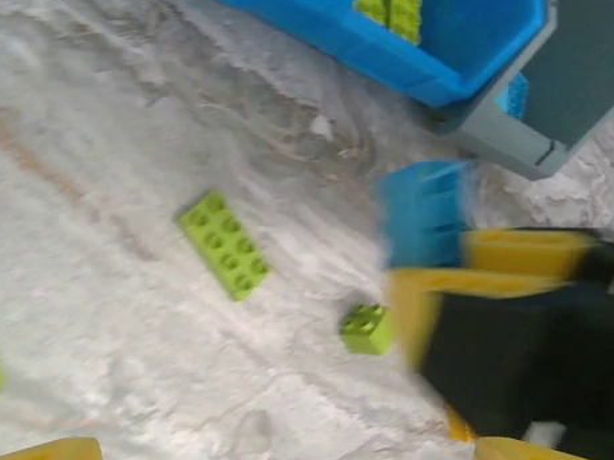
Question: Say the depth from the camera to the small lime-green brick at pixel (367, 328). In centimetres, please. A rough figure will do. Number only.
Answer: 36

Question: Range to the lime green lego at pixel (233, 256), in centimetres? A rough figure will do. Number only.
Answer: 32

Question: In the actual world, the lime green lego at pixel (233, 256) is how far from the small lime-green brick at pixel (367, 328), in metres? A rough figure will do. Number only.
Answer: 0.11

